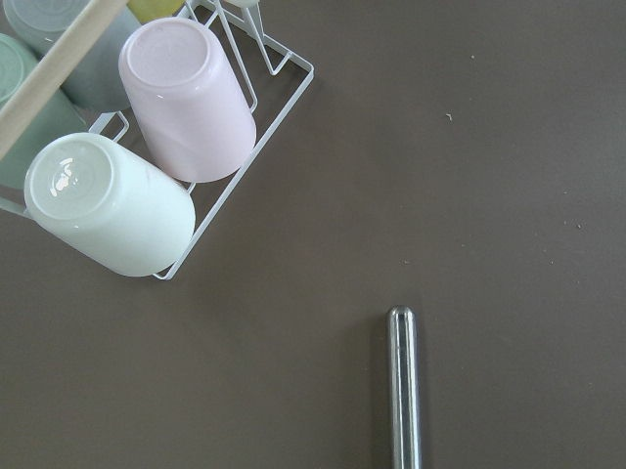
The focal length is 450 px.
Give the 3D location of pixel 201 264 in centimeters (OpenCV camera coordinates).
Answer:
(-9.7, 2.4, 39.4)

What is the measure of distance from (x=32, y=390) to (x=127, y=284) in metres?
0.115

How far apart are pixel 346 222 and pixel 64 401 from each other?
11.06 inches

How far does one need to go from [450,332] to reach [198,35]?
29.7 cm

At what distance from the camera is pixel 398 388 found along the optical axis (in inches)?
14.31

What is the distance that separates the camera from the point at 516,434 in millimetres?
376

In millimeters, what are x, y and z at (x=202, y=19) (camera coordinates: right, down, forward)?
(-104, -206, 429)

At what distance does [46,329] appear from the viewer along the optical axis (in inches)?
15.17

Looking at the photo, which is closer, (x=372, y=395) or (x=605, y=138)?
(x=372, y=395)

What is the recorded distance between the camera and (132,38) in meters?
0.250

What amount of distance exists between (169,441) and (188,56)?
299 mm

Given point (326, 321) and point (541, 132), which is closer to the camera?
point (326, 321)

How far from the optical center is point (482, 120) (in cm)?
41.5

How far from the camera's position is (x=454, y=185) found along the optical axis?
1.332ft

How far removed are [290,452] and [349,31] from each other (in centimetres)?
37.7

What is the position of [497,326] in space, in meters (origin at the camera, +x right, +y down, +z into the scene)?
(0.157, 0.077, 0.388)

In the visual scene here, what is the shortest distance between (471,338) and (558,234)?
0.121 m

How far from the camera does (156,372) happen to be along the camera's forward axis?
38.1 cm

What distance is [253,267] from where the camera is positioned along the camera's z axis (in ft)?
1.294

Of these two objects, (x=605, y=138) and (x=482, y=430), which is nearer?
(x=482, y=430)

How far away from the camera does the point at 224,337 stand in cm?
38.5
